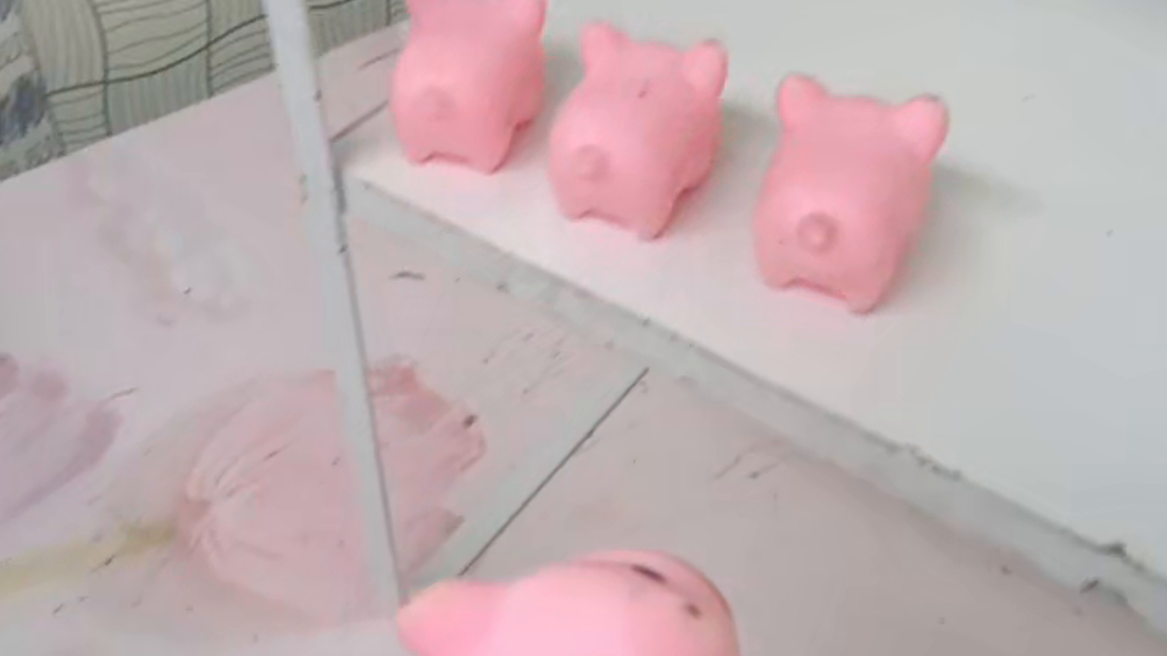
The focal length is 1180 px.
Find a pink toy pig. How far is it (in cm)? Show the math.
Position in the image: (839, 200)
Edge pixels: (826, 292), (865, 98)
Size in pixels = sqrt((865 - 826)**2 + (292 - 98)**2) = 198 px
True size ~ 3.7 cm
Depth = focal length * true size / size in pixels = 1180 * 3.7 / 198 = 22.1 cm
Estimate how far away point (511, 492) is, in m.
0.408
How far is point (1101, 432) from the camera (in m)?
0.201
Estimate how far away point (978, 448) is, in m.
0.199
